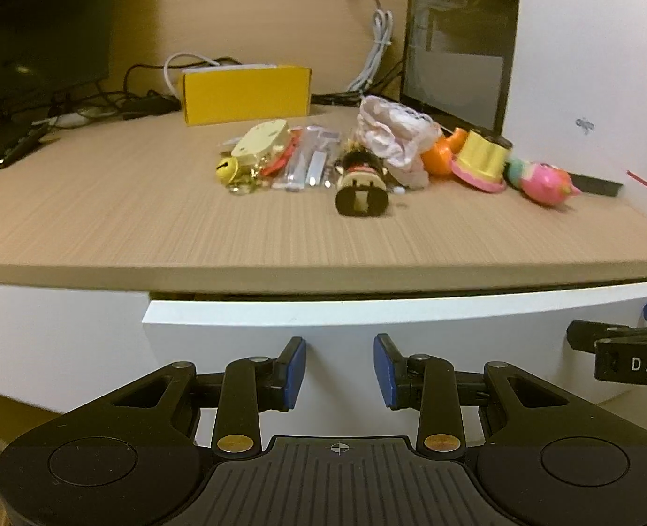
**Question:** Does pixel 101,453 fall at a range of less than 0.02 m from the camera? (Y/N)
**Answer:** N

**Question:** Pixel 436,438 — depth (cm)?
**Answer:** about 6.2 cm

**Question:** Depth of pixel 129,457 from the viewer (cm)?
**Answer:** about 5.1 cm

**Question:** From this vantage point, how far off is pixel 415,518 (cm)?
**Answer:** about 4.2 cm

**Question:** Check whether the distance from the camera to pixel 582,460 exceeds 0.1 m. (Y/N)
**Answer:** N

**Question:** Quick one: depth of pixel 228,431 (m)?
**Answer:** about 0.065 m

